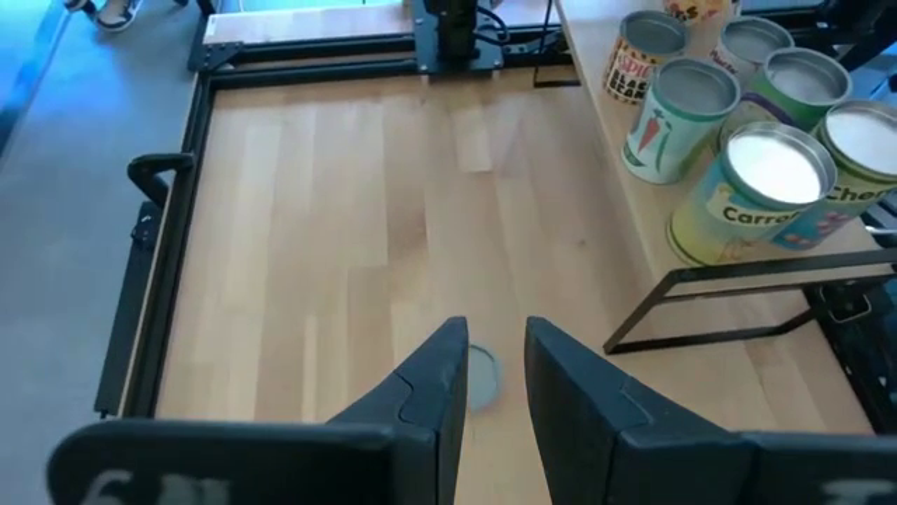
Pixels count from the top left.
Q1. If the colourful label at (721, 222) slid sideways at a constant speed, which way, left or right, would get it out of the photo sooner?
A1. Right.

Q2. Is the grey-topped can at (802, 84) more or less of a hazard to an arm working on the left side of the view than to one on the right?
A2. Less.

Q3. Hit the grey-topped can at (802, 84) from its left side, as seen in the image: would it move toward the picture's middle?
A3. No.

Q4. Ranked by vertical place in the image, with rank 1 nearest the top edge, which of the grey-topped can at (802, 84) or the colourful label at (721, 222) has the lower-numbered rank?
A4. The grey-topped can.

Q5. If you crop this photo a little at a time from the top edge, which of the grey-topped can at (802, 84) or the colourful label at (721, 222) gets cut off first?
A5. The grey-topped can.

